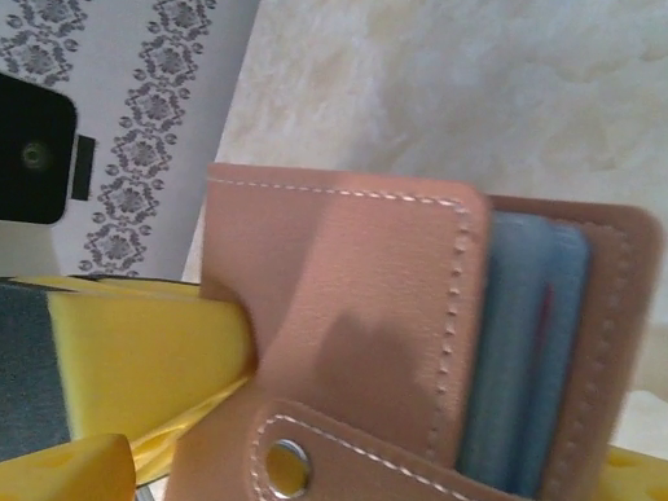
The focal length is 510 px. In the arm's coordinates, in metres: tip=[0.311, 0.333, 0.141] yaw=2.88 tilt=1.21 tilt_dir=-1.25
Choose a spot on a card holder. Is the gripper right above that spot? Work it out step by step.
Card holder: pixel (357, 328)
Spot straight below the gripper: (666, 478)
Offset right in the picture ≈ 0.023 m, after correcting for the viewing angle (in raw pixels, the point is left of the landing spot)
Offset up in the picture ≈ 0.018 m
Picture right, in the arm's axes = (cos(yaw), sin(yaw)) = (cos(2.88), sin(2.88)) = (-0.966, 0.259)
Picture up, in the arm's axes = (-sin(yaw), cos(yaw)) = (-0.259, -0.966)
Move = offset right × picture right + offset up × picture up = 0.023 × (-0.966, 0.259) + 0.018 × (-0.259, -0.966) = (-0.027, -0.011) m
Target = tip + move = (0.311, 0.333) + (-0.027, -0.011) = (0.284, 0.322) m
Distance to move = √((-0.027)² + (-0.011)²) = 0.029 m
Lined up (within 0.02 m)? 0.029 ≥ 0.02, so no
